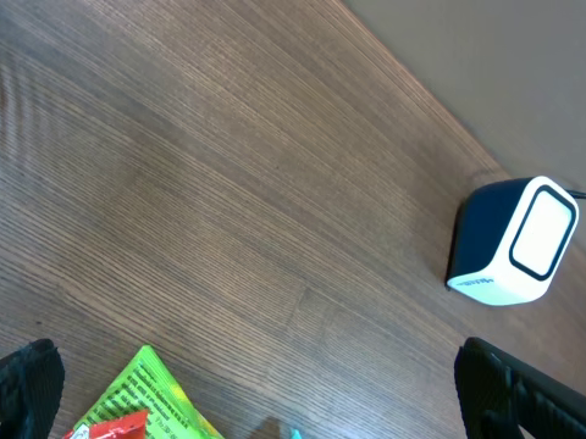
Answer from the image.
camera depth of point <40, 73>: 25.3 centimeters.
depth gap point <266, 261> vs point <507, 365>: 24.3 centimeters.
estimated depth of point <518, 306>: 49.7 centimeters.
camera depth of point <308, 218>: 35.2 centimeters.
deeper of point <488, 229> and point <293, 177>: Point <488, 229>.
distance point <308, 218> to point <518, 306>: 31.4 centimeters.
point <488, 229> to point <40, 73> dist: 40.8 centimeters.
